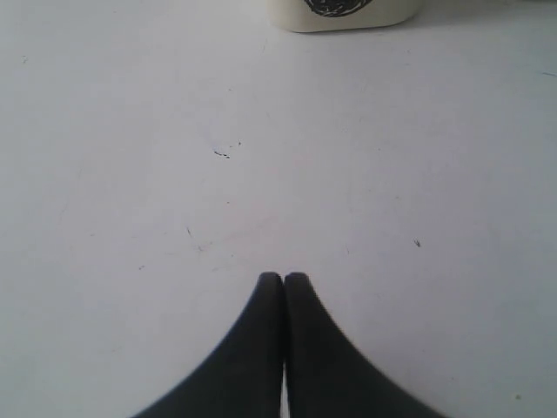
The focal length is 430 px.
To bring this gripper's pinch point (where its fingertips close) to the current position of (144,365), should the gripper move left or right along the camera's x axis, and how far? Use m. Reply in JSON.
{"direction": "left", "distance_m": 0.068}

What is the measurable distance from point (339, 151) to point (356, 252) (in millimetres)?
86

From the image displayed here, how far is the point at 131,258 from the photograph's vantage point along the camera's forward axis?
260mm

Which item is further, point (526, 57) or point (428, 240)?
point (526, 57)

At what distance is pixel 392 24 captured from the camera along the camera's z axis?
1.344 feet

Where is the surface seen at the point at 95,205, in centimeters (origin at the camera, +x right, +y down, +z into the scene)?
(-12.3, 1.0, 29.1)

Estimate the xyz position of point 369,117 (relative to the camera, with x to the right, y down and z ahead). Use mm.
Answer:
(71, -55, 330)

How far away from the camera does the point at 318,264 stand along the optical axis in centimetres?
24.7

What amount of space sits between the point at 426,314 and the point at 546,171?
13.7 centimetres

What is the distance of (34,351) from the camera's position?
8.91 inches

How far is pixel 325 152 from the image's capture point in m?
0.31

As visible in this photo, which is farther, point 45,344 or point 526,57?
point 526,57

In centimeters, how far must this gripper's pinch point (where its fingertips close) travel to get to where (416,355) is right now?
12.1

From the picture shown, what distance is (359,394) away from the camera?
65 millimetres

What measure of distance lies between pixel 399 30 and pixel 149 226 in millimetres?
293

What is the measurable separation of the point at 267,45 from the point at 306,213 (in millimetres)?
207

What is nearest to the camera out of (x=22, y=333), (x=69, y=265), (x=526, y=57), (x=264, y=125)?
(x=22, y=333)

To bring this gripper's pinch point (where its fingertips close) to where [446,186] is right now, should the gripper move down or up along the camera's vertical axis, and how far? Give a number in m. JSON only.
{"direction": "up", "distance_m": 0.034}

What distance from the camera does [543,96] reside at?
1.085 feet

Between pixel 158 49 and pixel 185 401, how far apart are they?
40.9 cm

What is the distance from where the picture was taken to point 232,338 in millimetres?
83

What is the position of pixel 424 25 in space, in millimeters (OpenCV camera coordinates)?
(139, -155, 409)

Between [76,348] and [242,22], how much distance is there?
342mm

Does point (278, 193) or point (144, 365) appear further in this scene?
point (278, 193)

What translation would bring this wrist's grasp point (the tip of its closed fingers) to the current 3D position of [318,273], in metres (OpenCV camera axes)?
(0.022, 0.015, 0.123)

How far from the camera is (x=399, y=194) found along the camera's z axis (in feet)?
0.91

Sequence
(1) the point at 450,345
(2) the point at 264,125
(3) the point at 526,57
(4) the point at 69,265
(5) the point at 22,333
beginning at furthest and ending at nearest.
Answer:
(3) the point at 526,57, (2) the point at 264,125, (4) the point at 69,265, (5) the point at 22,333, (1) the point at 450,345
